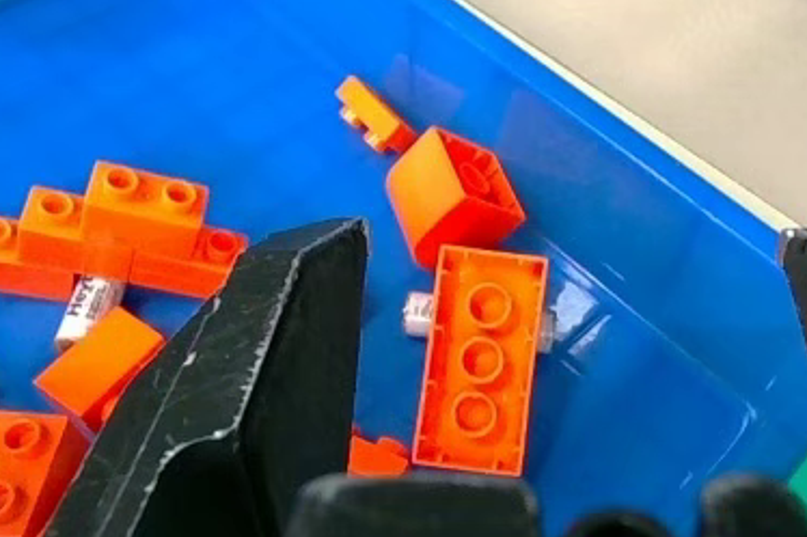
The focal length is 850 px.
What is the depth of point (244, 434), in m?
0.061
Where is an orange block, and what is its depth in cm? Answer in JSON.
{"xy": [488, 296], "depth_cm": 22.5}
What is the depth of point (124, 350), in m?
0.221
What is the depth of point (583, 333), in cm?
24.3
